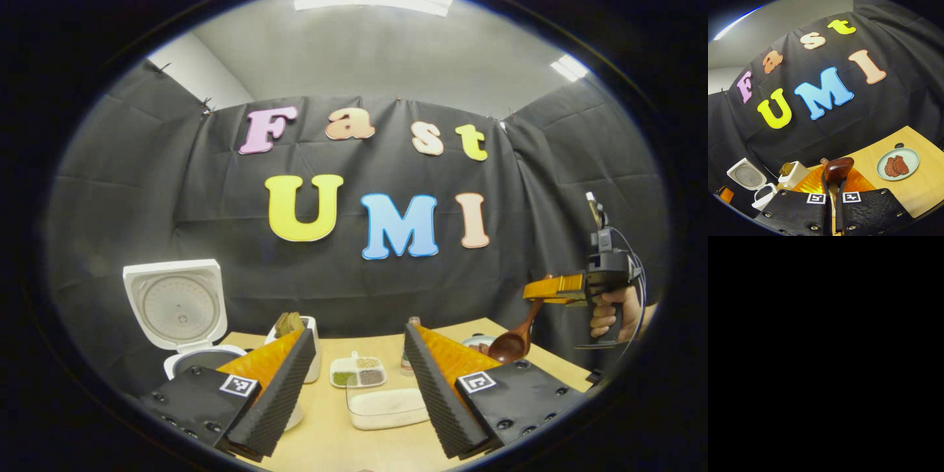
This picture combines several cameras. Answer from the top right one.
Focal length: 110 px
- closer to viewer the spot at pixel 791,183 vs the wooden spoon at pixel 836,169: the wooden spoon at pixel 836,169
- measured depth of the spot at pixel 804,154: 82 centimetres
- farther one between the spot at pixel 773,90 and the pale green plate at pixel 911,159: the spot at pixel 773,90
